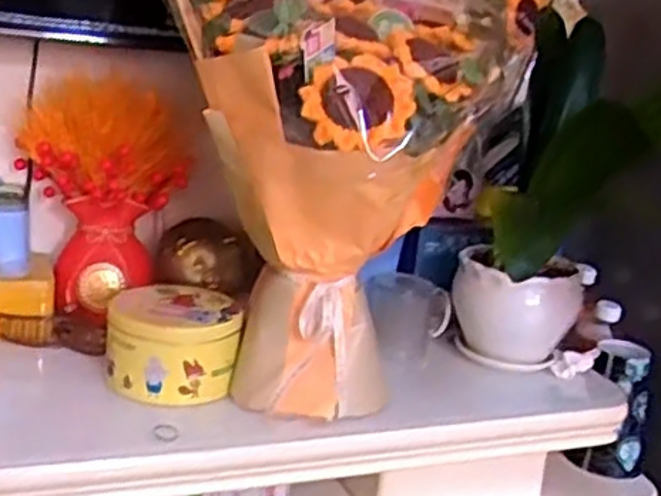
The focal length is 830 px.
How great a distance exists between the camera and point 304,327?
2.562ft

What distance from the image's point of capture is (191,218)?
3.287ft

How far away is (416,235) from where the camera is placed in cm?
102.1

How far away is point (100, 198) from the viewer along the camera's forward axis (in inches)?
35.74

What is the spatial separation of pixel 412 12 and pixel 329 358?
13.65 inches

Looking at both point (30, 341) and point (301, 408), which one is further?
point (30, 341)

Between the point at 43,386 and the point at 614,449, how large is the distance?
678 millimetres

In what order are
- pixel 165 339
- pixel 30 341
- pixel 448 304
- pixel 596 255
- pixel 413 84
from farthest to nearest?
pixel 596 255, pixel 448 304, pixel 30 341, pixel 165 339, pixel 413 84

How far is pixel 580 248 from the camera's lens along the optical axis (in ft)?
4.332

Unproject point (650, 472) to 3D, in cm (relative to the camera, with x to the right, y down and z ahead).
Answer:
(39.4, 27.6, 105.0)

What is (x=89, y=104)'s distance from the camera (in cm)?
88.4

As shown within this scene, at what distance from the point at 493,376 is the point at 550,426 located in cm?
12.0

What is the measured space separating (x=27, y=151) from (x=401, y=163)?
43.6 centimetres

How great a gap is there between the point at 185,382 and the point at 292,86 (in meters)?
0.296

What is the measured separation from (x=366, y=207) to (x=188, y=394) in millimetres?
246

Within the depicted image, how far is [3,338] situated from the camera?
86.8 centimetres

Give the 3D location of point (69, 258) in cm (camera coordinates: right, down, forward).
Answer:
(-29.6, 1.2, 92.8)

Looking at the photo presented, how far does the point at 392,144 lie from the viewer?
67.5 cm

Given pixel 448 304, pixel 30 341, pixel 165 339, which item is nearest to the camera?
pixel 165 339

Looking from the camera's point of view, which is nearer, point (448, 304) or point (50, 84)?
point (50, 84)

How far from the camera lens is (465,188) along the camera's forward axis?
108.6cm

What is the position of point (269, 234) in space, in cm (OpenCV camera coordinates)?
(-5.5, -1.2, 75.1)

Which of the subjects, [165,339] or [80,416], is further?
[80,416]
